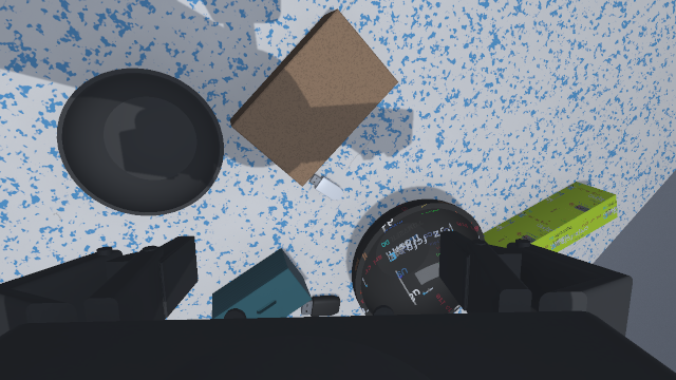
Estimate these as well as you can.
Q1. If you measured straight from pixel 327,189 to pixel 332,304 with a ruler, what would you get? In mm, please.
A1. 111

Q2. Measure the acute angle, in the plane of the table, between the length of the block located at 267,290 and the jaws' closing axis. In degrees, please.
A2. 29

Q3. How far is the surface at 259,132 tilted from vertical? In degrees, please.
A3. 90

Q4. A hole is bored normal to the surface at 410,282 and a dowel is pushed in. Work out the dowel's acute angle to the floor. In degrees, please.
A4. 62

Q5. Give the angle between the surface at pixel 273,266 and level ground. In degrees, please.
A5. 90

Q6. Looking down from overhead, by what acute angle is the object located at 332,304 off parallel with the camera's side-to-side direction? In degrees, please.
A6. 8

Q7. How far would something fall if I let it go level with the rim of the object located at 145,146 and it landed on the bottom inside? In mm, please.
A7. 23

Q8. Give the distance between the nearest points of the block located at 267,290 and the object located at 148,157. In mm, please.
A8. 81

